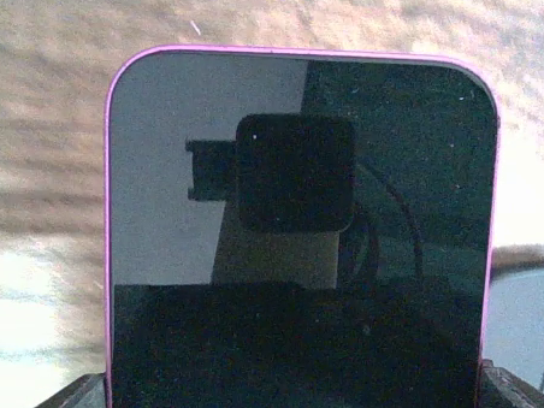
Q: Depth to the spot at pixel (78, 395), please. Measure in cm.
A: 8.0 centimetres.
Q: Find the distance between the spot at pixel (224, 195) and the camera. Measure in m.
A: 0.079 metres.
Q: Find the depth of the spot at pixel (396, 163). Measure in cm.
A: 7.9 centimetres.
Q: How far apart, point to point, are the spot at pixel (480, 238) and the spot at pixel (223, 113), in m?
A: 0.050 metres.
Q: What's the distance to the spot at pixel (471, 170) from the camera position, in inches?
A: 3.2 inches.
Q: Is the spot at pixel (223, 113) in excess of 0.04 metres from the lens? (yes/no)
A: Yes.
